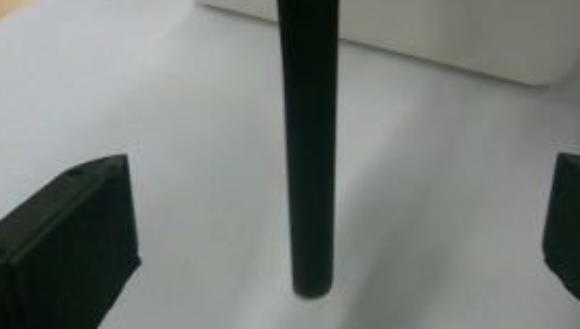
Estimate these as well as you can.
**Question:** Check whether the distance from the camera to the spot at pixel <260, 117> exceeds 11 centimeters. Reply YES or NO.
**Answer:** YES

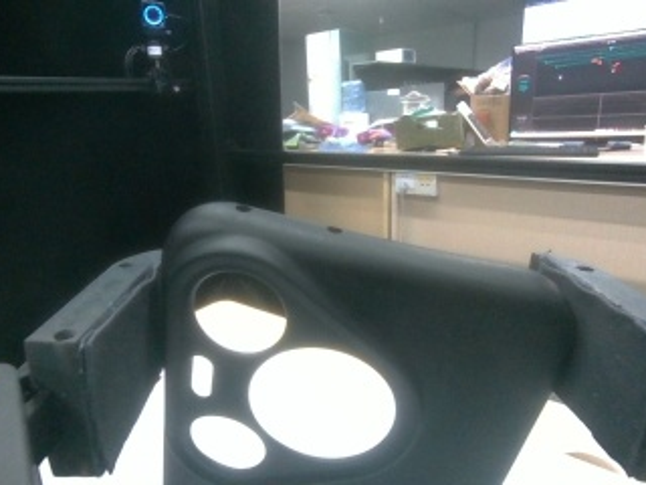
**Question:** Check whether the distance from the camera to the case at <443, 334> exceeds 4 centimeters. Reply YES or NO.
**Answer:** YES

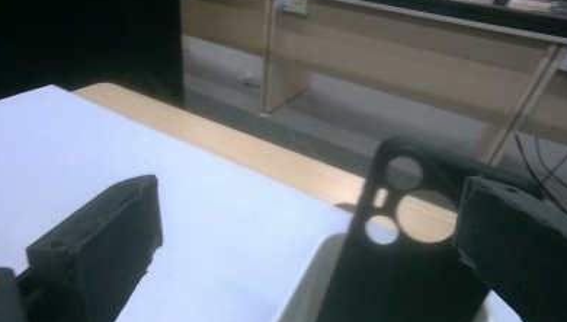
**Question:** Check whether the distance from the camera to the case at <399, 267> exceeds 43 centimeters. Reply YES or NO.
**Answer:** NO

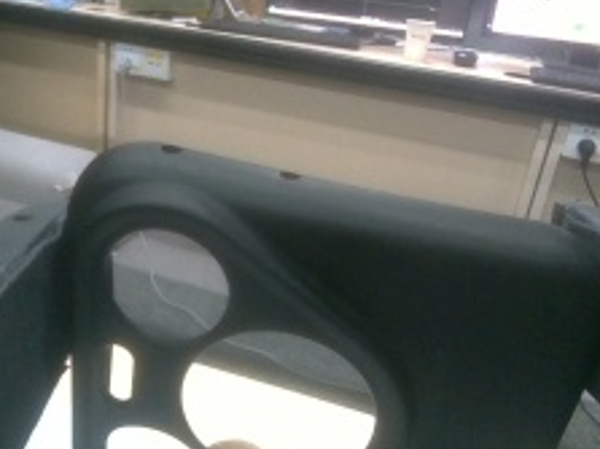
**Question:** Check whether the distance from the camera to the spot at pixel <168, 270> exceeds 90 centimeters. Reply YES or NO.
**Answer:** YES

